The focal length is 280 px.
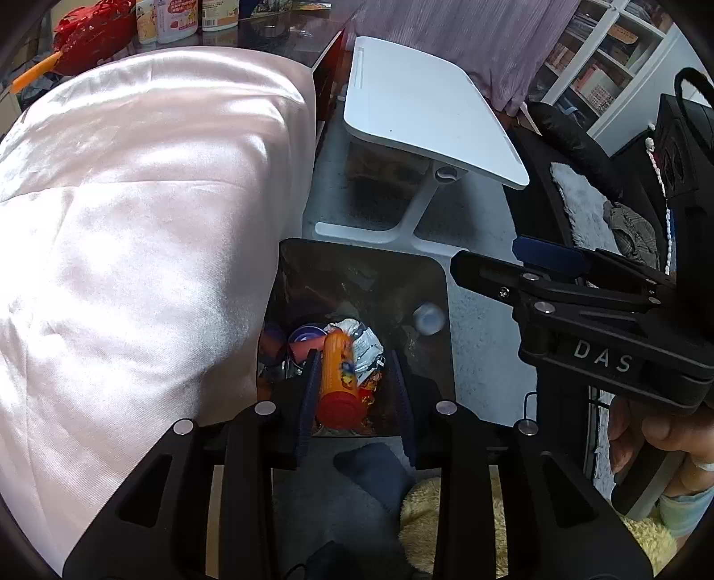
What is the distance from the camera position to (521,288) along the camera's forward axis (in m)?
0.093

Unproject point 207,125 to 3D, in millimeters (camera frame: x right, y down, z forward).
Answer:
(-82, -88, 114)

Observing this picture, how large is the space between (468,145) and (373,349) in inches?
14.58

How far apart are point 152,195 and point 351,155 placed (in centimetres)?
55.8

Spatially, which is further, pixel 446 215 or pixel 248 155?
pixel 446 215

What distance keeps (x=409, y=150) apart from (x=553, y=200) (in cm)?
49.0

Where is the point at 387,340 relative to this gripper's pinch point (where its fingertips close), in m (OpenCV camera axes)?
(0.050, 0.055, 0.328)

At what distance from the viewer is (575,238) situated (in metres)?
0.501

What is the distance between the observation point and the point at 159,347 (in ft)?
0.242

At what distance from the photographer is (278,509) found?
1.121 feet

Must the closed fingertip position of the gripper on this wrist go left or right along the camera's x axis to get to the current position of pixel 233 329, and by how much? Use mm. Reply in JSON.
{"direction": "left", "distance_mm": 50}

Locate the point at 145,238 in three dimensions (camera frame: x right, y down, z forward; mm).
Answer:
(-86, -20, 86)

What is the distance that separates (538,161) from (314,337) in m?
0.787

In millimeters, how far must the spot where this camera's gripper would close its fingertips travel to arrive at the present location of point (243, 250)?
73

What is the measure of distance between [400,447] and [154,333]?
1.560ft

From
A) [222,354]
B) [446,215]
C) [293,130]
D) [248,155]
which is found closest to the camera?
[222,354]

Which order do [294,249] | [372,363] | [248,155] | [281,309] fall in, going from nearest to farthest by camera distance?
[248,155]
[294,249]
[281,309]
[372,363]

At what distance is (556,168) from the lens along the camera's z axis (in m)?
0.589

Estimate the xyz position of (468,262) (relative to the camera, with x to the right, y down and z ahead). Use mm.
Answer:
(55, -13, 128)

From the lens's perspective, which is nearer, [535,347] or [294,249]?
[535,347]

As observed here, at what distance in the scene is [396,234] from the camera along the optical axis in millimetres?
569

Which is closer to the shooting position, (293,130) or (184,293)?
(184,293)

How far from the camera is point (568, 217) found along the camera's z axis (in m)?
0.530

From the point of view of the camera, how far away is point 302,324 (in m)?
0.452

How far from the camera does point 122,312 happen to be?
7.4 centimetres

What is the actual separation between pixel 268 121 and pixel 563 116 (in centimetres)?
105.2

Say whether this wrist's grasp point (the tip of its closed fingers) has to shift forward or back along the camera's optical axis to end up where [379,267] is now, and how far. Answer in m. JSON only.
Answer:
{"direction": "forward", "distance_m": 0.179}
